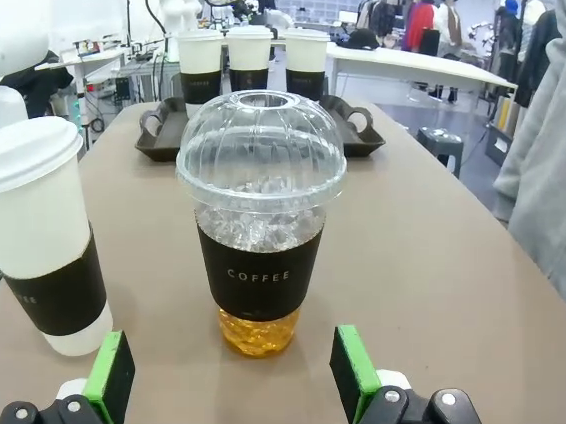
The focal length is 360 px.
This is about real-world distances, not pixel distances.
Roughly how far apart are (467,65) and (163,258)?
248.1 centimetres

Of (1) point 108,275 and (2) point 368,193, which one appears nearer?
(1) point 108,275

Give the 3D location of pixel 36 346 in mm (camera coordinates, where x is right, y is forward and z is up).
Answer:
(-200, 232, -108)

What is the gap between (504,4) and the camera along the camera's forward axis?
3.052 metres

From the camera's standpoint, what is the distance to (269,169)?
0.525 ft

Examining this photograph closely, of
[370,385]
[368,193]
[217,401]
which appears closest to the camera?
[370,385]

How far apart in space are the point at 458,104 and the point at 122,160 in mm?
5055

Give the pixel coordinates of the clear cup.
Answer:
(260, 235)

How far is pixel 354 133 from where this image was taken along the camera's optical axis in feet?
2.108

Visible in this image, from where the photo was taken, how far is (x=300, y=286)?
214 mm

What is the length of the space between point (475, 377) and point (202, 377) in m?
0.206

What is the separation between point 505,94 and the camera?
2903 millimetres

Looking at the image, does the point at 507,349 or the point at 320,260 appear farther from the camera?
the point at 320,260

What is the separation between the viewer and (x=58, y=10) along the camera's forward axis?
1.577 m

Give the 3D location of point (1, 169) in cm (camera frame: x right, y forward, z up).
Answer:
(-14.0, 14.1, 2.3)

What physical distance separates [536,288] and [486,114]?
4801 millimetres

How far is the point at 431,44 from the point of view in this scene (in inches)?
174.81

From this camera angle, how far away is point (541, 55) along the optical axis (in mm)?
1857
